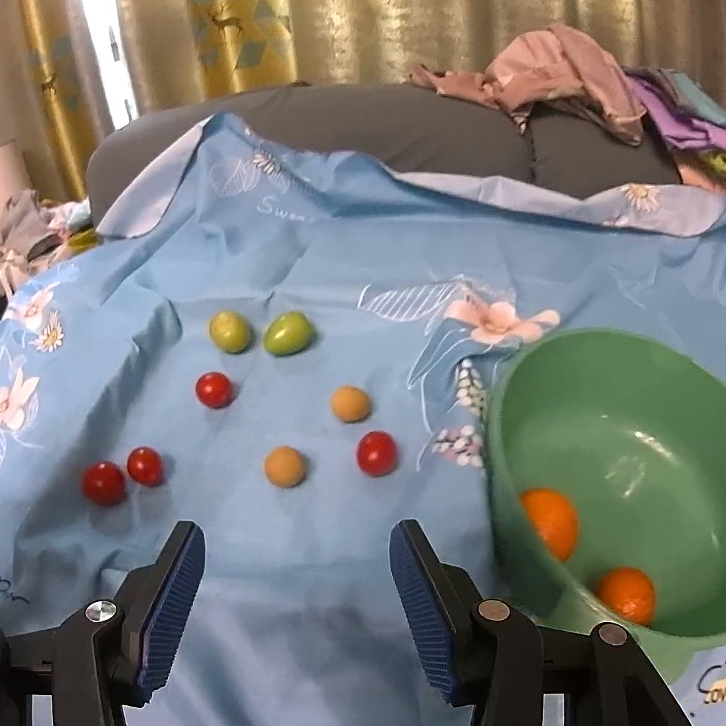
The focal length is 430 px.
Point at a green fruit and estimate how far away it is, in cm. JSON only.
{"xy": [289, 333], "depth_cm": 35.0}
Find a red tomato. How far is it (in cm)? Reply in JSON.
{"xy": [377, 455], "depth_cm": 25.9}
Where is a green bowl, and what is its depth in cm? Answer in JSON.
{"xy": [649, 476], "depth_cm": 21.9}
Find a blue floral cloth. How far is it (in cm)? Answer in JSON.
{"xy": [297, 719], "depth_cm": 16.8}
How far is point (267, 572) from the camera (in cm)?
22.9
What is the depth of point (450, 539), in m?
0.202
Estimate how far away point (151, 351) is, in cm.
37.4
